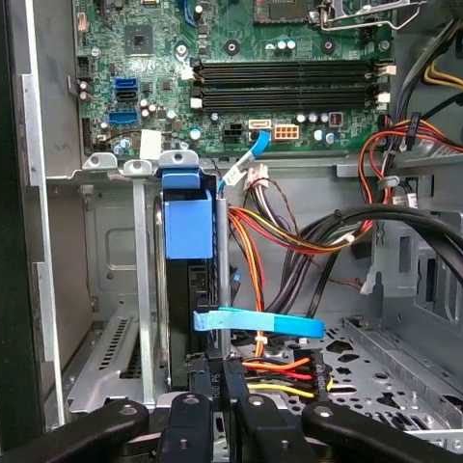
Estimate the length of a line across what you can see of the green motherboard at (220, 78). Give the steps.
Real size ~ 24.5 cm
Endpoints: (78, 78), (387, 78)
Size in the image = 387 - 78 = 309 px
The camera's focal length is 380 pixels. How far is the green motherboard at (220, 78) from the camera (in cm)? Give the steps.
Depth = focal length * real size / size in the image = 380 * 24.5 / 309 = 30.1 cm
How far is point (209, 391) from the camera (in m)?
0.13
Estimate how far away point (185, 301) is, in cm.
18.5
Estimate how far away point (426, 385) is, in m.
0.22
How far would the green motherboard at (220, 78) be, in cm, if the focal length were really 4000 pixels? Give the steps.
Depth = focal length * real size / size in the image = 4000 * 24.5 / 309 = 317.2 cm
